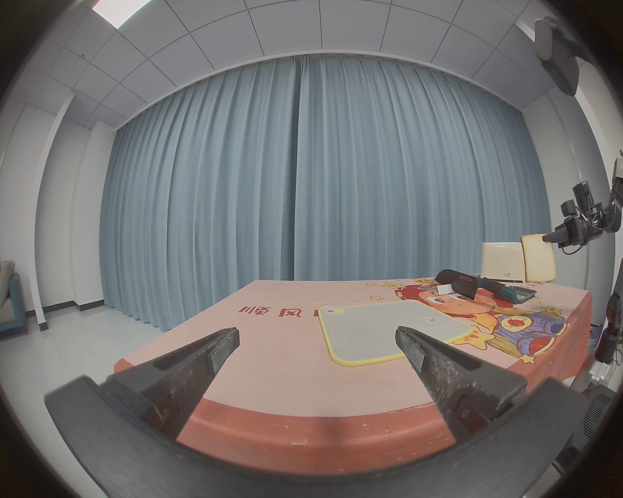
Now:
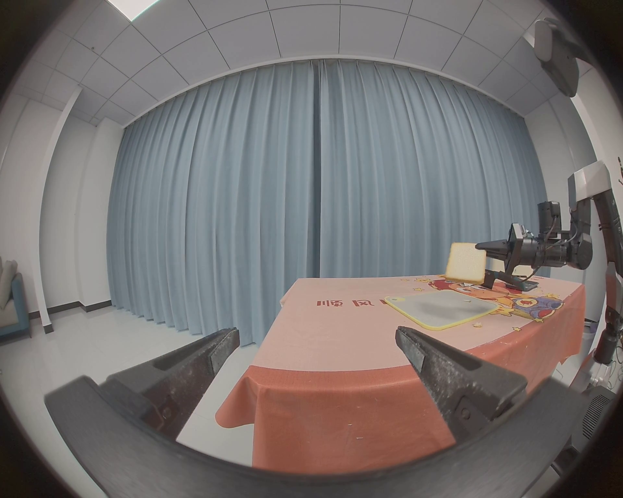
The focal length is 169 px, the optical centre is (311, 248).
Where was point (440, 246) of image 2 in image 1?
[428, 245]
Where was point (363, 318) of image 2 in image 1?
[270, 332]
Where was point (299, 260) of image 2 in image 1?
[273, 261]
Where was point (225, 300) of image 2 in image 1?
[204, 301]
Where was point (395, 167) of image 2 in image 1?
[377, 162]
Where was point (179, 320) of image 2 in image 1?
[163, 320]
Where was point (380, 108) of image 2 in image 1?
[362, 101]
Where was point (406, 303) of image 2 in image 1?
[342, 317]
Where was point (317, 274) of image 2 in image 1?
[291, 275]
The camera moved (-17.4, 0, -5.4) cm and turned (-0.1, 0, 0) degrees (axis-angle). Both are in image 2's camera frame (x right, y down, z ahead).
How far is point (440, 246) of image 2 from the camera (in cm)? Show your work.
In image 1: (428, 245)
Lens distortion: too large to triangulate
Estimated depth ≈ 115.1 cm
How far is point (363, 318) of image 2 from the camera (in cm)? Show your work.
In image 1: (270, 332)
Lens distortion: too large to triangulate
Estimated depth ≈ 31.7 cm
